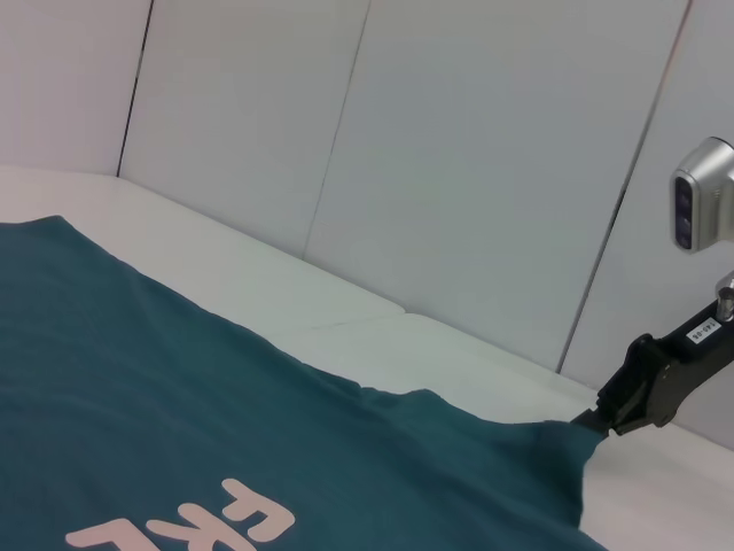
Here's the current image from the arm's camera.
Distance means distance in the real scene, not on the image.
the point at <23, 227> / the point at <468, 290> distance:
0.504m
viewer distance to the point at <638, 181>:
0.757m
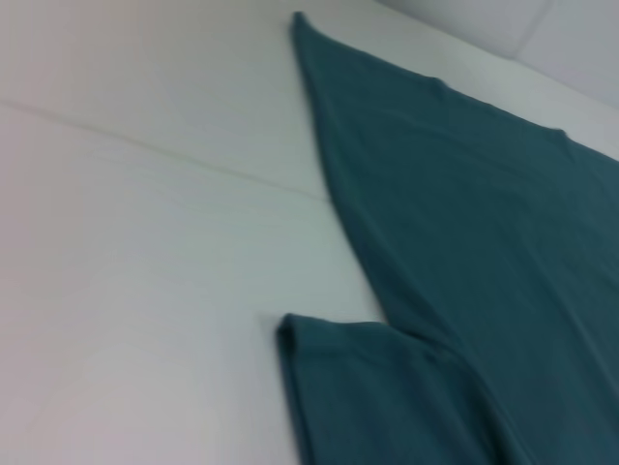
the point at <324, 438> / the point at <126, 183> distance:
0.166m
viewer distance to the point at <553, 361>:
0.360m
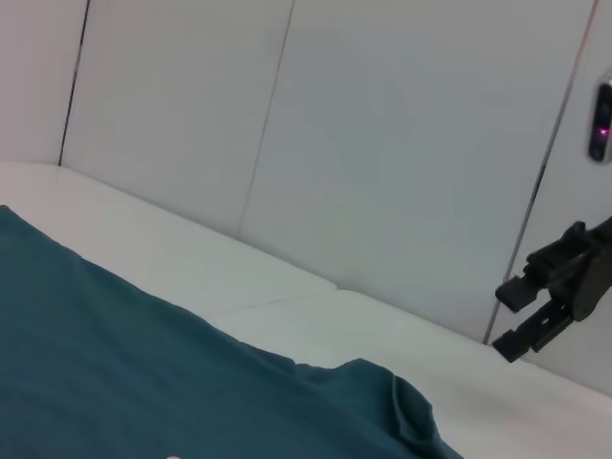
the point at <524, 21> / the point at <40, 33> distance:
0.724m
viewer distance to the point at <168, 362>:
0.511m
